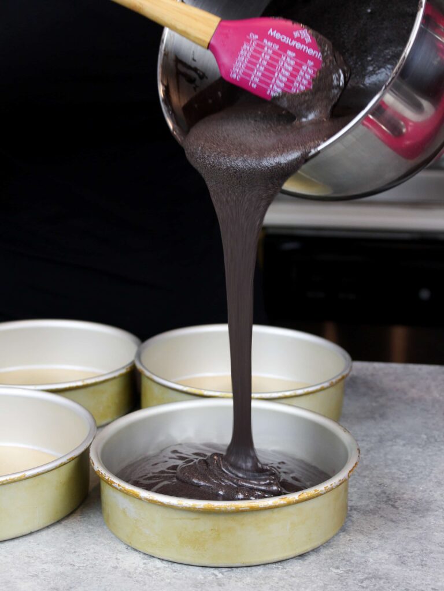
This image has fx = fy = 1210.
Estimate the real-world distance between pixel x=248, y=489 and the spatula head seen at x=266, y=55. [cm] 30.7
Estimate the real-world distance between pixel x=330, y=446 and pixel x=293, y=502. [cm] 12.2
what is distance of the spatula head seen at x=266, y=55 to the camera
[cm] 84.7
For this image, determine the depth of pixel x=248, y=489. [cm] 85.4
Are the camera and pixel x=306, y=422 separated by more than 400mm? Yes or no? Yes.
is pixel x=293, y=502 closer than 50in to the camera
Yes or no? Yes.
